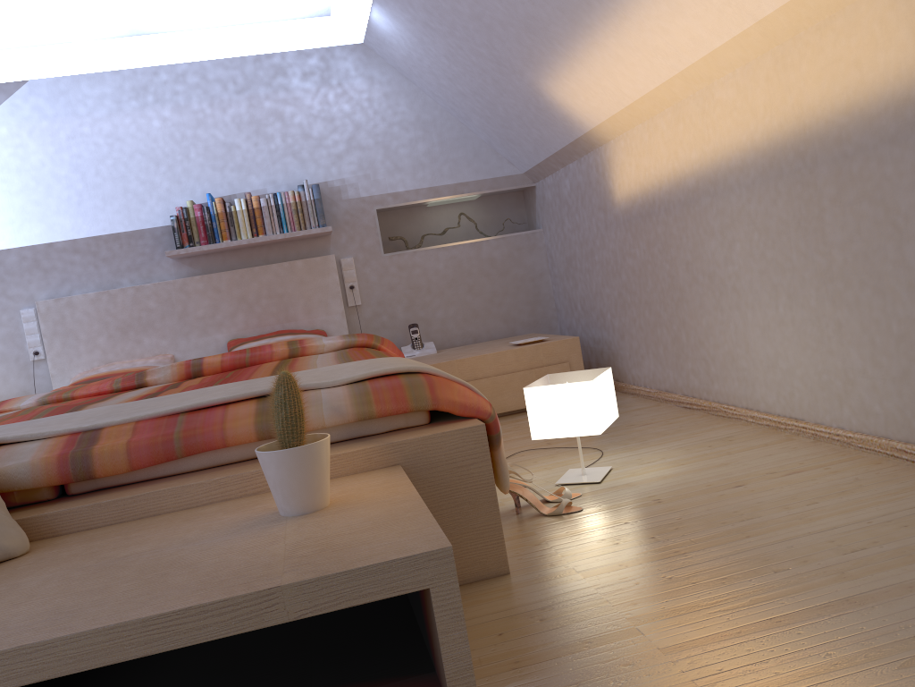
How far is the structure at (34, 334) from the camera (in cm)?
442.5
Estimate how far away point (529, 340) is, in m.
4.172
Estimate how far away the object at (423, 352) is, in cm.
462.6
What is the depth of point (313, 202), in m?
4.513
